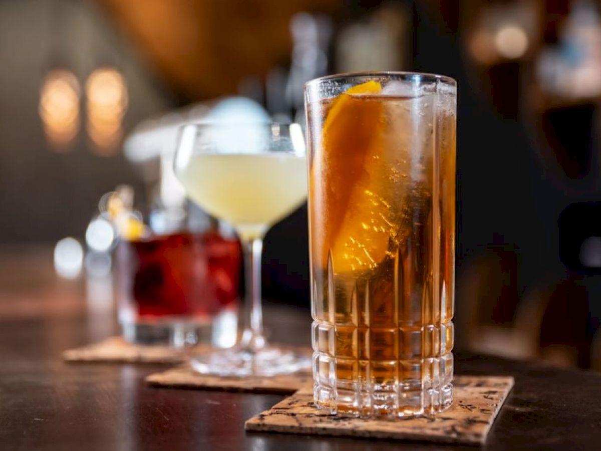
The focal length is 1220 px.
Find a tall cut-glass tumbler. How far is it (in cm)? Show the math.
Position in the image: (382, 240)
Opposite edges: (382, 72), (387, 416)
Apparent size = sqrt((387 - 382)^2 + (416 - 72)^2) = 344 px
Physical size: about 15.0 cm
Distance from the camera = focal length * physical size / apparent size = 1220 * 15.0 / 344 = 53.2 cm
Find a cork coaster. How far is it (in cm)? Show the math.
Position in the image: (423, 428)
Opposite edges: (244, 426), (499, 408)
Apparent size = sqrt((499 - 244)^2 + (426 - 408)^2) = 256 px
Physical size: about 10.7 cm
Distance from the camera = focal length * physical size / apparent size = 1220 * 10.7 / 256 = 51.0 cm
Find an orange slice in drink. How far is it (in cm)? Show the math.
Position in the image: (349, 182)
Opposite edges: (346, 270), (355, 86)
Apparent size = sqrt((355 - 346)^2 + (270 - 86)^2) = 184 px
Physical size: about 8.1 cm
Distance from the camera = focal length * physical size / apparent size = 1220 * 8.1 / 184 = 53.7 cm
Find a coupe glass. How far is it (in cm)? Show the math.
Position in the image: (252, 206)
Opposite edges: (241, 125), (255, 374)
Apparent size = sqrt((255 - 241)^2 + (374 - 125)^2) = 249 px
Physical size: about 15.0 cm
Distance from the camera = focal length * physical size / apparent size = 1220 * 15.0 / 249 = 73.5 cm
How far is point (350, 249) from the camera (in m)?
0.54
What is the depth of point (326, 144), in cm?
54.2
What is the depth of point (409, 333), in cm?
53.3
